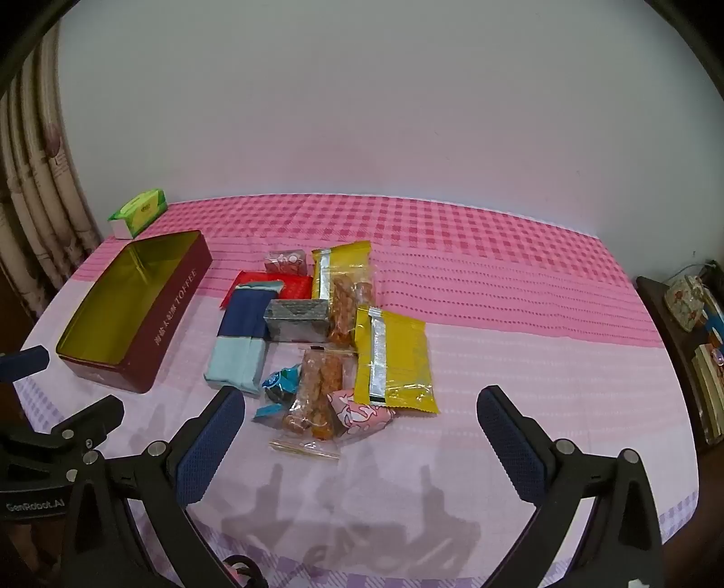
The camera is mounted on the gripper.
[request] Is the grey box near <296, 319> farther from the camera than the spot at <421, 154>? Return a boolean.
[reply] false
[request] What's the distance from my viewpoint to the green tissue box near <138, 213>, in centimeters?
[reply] 44.1 cm
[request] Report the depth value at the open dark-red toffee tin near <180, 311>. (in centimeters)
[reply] 28.7 cm
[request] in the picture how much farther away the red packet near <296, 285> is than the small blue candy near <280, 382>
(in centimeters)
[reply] 10.0 cm
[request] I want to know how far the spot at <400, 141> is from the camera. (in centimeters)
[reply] 41.5 cm
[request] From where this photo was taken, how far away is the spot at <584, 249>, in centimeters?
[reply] 38.7 cm
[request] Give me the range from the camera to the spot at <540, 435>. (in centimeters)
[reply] 6.4 cm
